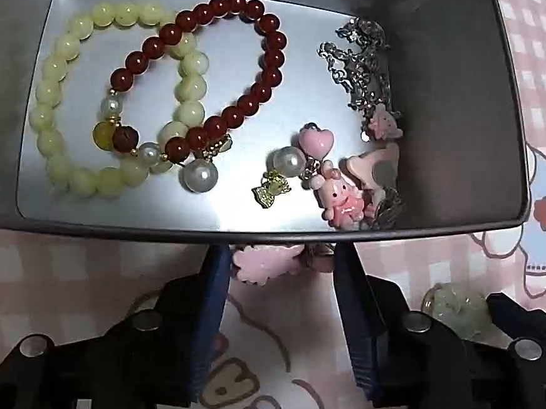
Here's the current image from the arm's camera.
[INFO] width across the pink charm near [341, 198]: 1.5 centimetres
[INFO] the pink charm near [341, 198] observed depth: 13.6 centimetres
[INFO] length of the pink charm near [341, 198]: 2.4 centimetres
